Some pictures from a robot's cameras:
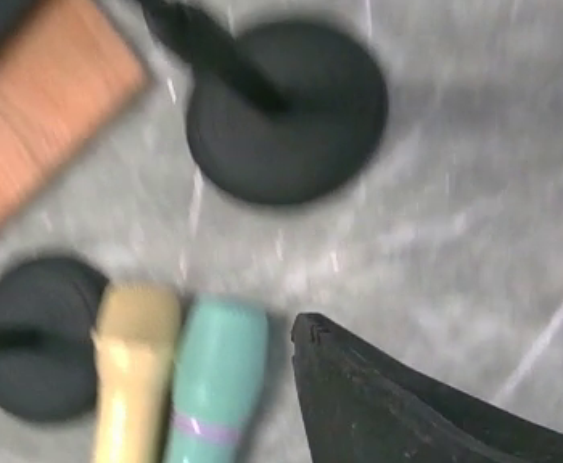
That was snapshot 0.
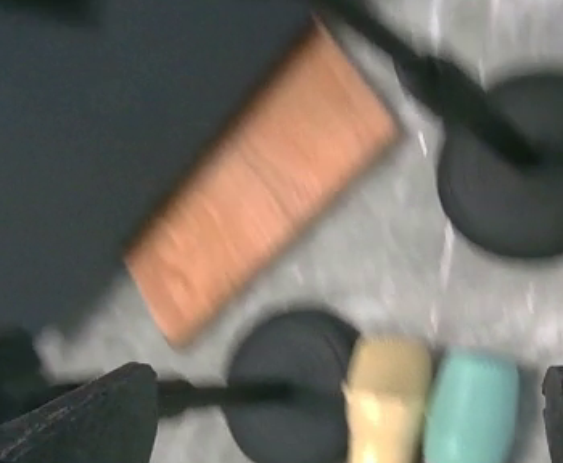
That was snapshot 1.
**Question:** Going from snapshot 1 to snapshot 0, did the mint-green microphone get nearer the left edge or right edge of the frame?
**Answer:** left edge

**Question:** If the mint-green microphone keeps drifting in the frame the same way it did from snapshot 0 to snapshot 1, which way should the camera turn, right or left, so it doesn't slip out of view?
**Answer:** right

